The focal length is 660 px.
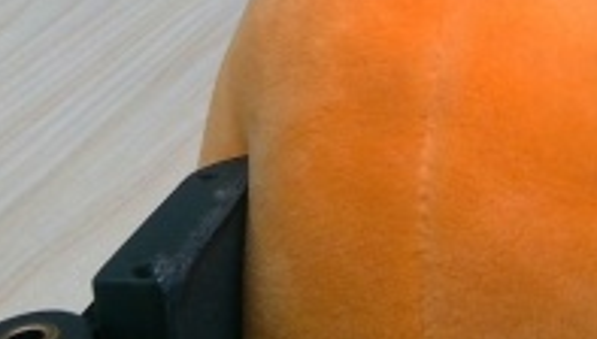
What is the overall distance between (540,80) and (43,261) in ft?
0.554

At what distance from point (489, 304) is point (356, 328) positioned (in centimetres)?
1.3

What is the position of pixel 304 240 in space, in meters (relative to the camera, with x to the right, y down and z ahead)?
(0.001, 0.007, 0.070)

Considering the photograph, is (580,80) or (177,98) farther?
(177,98)

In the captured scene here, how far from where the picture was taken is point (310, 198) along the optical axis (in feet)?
0.230

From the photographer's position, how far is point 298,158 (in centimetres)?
7.2

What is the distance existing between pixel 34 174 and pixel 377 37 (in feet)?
0.590

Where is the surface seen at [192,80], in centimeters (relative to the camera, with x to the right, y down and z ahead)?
(-3.7, -3.3, 24.9)

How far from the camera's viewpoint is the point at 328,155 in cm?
7.0

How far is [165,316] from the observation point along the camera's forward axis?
0.229ft

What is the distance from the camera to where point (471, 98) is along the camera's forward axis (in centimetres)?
6.4

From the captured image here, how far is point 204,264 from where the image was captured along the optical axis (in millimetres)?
74

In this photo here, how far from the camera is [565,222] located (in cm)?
6.0

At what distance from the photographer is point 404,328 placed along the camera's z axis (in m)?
0.063

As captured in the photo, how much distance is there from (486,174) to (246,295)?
0.033 meters

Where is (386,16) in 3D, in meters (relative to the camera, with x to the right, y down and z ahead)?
(0.010, -0.017, 0.072)

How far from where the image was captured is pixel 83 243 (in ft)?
0.665

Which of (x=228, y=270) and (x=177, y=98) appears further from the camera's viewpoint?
(x=177, y=98)

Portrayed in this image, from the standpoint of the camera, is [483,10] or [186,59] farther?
[186,59]
